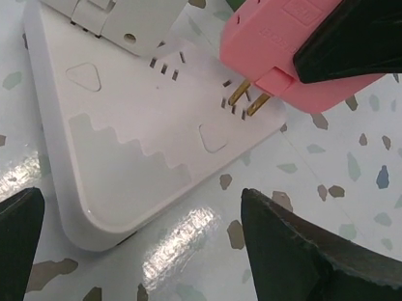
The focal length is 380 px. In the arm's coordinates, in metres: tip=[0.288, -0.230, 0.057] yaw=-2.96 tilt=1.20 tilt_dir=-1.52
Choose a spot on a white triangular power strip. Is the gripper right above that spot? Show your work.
White triangular power strip: at (126, 141)
Where the gripper would land: (140, 196)
Error right in the picture: about -0.005 m
Error up in the picture: about 0.023 m
Picture right, in the arm's axes = (cos(yaw), sin(yaw)) = (cos(-2.96), sin(-2.96)) = (-0.984, -0.181)
Picture up, in the arm's axes = (-sin(yaw), cos(yaw)) = (0.181, -0.984)
Move = error right * picture right + error up * picture up = -0.005 * (-0.984, -0.181) + 0.023 * (0.181, -0.984) = (0.009, -0.022) m
New position = tip + move = (0.288, -0.230) + (0.009, -0.022) = (0.297, -0.252) m
Distance to move = sqrt(0.009^2 + (-0.022)^2) = 0.024 m
Lined up (within 0.02 m)? 0.024 >= 0.02, so no
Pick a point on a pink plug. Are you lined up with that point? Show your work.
Pink plug: at (291, 30)
Where the gripper would land: (140, 196)
Error right in the picture: about 0.049 m
Error up in the picture: about 0.063 m
Picture right, in the arm's axes = (cos(yaw), sin(yaw)) = (cos(-2.96), sin(-2.96)) = (-0.984, -0.181)
Picture up, in the arm's axes = (-sin(yaw), cos(yaw)) = (0.181, -0.984)
Move = error right * picture right + error up * picture up = 0.049 * (-0.984, -0.181) + 0.063 * (0.181, -0.984) = (-0.037, -0.071) m
New position = tip + move = (0.288, -0.230) + (-0.037, -0.071) = (0.251, -0.301) m
Distance to move = sqrt((-0.037)^2 + (-0.071)^2) = 0.080 m
Lined up (within 0.02 m)? 0.080 >= 0.02, so no
